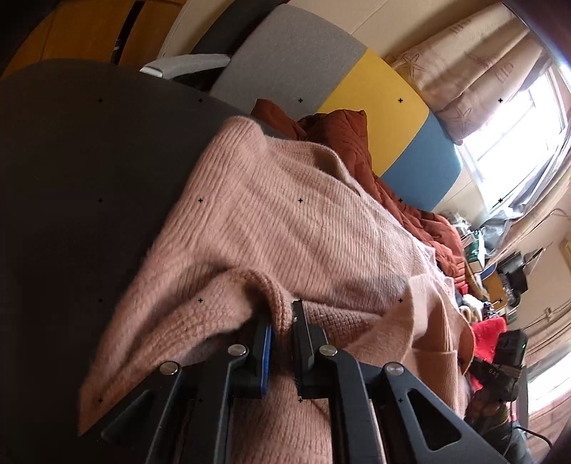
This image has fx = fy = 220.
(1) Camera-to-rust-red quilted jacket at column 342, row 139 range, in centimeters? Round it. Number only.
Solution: 51
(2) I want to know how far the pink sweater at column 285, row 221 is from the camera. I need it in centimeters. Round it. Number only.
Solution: 16
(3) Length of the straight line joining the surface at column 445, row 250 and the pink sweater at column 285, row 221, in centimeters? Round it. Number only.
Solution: 65
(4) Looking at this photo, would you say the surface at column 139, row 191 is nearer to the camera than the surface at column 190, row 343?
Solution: No
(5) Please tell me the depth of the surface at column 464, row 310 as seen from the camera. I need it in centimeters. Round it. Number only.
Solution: 43
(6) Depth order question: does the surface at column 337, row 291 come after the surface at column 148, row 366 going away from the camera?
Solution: Yes
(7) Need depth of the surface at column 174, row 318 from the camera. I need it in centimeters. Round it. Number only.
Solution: 9
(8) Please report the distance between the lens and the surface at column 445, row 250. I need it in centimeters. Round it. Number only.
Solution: 55
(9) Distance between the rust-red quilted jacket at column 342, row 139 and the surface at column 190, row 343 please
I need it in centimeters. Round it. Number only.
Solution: 57
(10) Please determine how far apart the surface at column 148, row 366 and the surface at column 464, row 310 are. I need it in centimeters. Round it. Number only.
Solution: 67
